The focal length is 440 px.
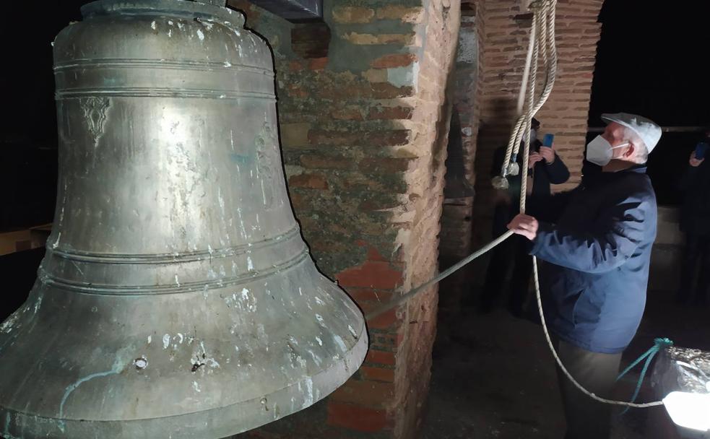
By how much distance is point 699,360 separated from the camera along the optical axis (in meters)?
2.12

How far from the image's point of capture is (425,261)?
2.63 m

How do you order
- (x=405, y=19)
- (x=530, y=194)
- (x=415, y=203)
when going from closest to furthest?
(x=405, y=19)
(x=415, y=203)
(x=530, y=194)

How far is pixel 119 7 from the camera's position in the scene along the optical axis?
85 cm

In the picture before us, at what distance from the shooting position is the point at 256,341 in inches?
33.5

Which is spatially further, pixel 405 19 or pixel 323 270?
pixel 323 270

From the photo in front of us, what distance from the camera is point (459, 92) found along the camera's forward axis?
4605 mm

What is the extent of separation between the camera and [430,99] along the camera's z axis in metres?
2.25

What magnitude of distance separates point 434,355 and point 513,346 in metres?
0.79

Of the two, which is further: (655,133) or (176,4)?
(655,133)

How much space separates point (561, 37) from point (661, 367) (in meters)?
4.03

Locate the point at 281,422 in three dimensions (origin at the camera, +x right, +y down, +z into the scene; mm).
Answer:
(-387, 1064, 2316)

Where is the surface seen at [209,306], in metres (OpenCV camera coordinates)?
(-0.28, 0.17, 0.86)

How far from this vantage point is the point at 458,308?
15.9 feet

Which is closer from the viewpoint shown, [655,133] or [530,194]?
[655,133]

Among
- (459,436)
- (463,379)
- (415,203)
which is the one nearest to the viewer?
(415,203)

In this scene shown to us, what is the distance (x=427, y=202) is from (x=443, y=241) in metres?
2.50

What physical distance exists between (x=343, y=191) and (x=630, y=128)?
1639 millimetres

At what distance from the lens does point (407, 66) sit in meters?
1.83

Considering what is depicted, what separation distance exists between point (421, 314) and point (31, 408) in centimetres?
219

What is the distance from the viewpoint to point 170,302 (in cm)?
84

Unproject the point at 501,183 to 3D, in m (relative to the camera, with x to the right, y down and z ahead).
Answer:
(0.69, -0.17, 2.09)

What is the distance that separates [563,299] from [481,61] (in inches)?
132
